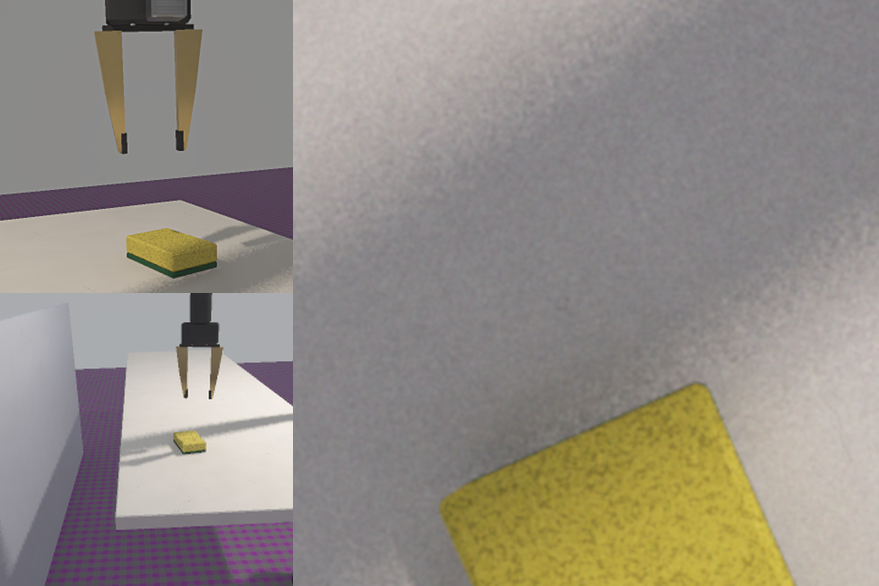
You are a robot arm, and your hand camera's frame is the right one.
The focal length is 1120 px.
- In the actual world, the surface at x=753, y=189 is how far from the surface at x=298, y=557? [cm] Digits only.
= 13.1
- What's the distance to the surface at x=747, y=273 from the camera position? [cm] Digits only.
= 24.7
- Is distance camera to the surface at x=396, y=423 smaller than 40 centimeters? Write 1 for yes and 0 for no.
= 1
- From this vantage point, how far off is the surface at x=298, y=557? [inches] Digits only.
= 10.1
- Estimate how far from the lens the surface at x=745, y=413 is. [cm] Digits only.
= 24.6
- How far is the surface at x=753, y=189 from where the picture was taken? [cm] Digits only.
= 24.8
